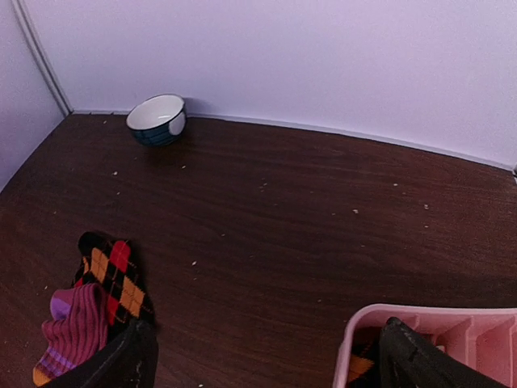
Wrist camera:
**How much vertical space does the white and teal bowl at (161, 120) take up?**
around 6.2 cm

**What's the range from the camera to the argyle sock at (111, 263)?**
around 31.9 cm

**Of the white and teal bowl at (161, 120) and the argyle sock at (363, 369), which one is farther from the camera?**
the white and teal bowl

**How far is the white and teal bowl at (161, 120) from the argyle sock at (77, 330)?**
around 38.8 cm

